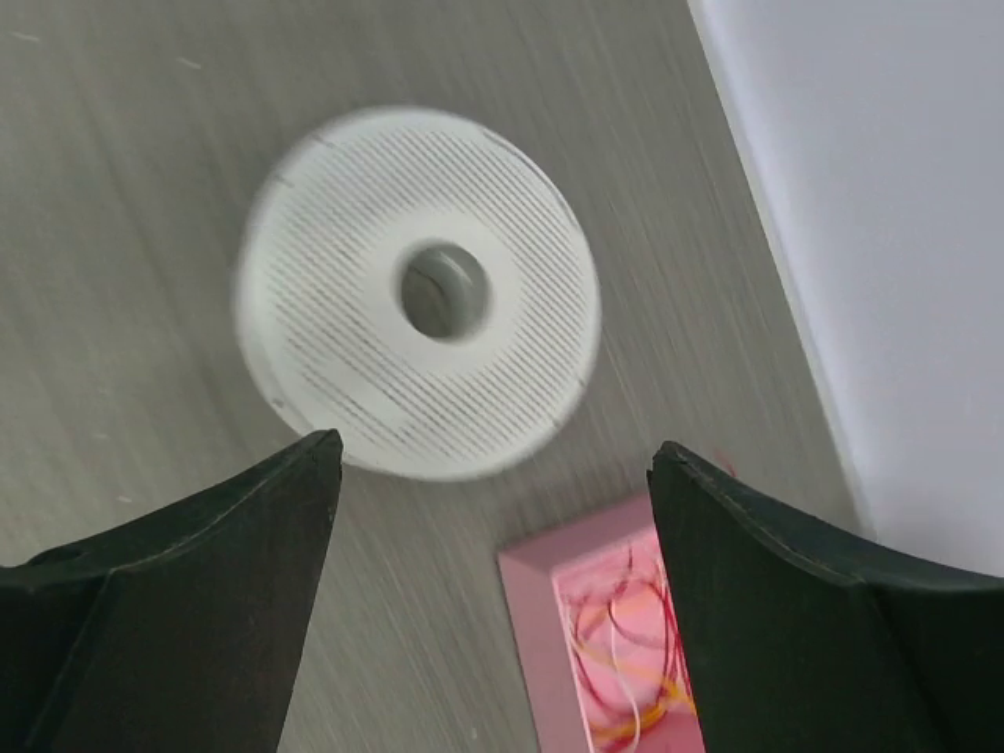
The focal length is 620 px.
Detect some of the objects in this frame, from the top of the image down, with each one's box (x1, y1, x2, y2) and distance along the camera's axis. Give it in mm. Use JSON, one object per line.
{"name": "white round disc", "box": [235, 108, 601, 480], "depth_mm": 296}
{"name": "pink box", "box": [499, 494, 704, 753], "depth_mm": 424}

